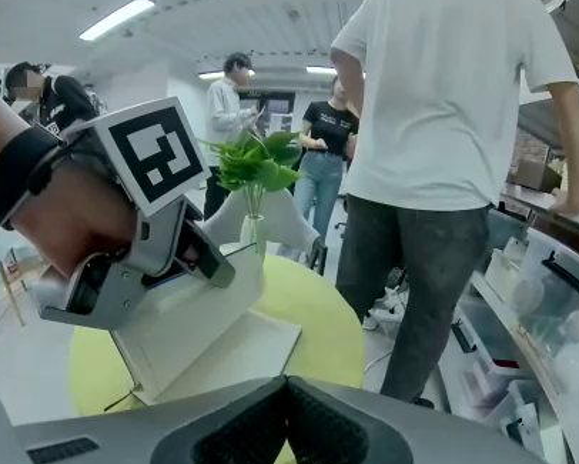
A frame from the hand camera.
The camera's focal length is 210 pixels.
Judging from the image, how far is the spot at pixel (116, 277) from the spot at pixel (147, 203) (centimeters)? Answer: 5.7 centimetres.
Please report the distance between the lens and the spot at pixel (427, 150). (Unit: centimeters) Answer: 43.5 centimetres.
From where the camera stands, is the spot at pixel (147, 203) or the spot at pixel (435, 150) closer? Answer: The spot at pixel (147, 203).
